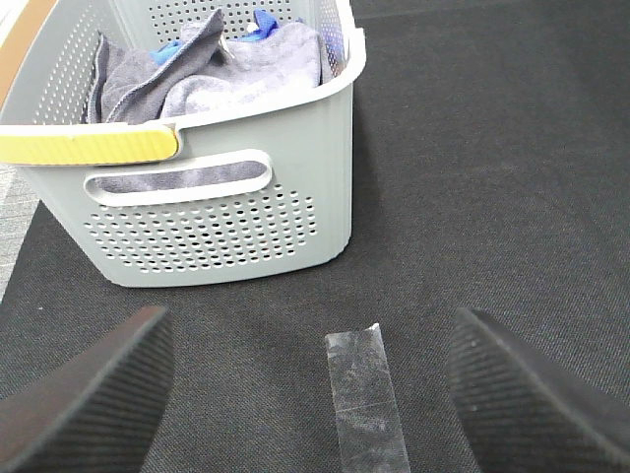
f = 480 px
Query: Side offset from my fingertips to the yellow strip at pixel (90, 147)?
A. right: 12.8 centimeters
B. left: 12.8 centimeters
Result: B. left: 12.8 centimeters
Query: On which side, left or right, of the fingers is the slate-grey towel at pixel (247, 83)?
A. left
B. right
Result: A. left
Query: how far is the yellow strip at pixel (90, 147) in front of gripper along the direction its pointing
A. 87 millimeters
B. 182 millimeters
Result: B. 182 millimeters
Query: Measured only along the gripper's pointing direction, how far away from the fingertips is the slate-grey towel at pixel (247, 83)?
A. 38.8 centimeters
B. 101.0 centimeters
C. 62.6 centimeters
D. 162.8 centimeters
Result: A. 38.8 centimeters
